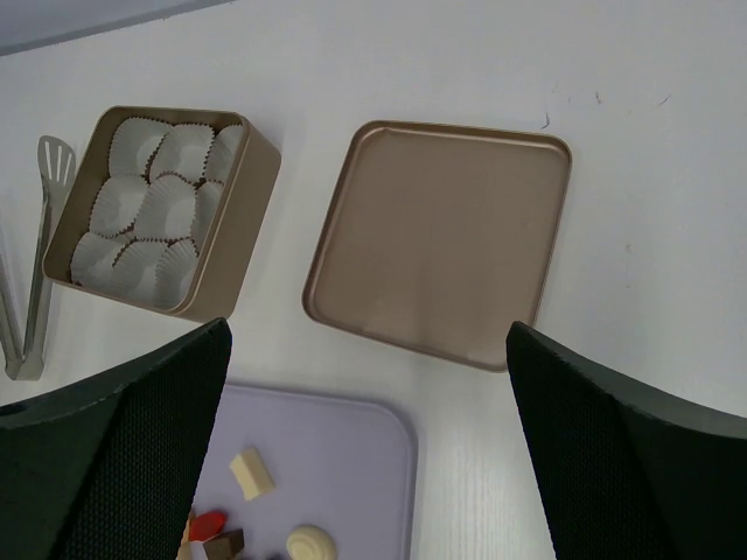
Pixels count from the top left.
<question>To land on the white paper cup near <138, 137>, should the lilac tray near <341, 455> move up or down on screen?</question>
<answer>Up.</answer>
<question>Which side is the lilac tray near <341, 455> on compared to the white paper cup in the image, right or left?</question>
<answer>Right.</answer>
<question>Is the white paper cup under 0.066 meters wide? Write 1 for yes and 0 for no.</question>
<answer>1</answer>
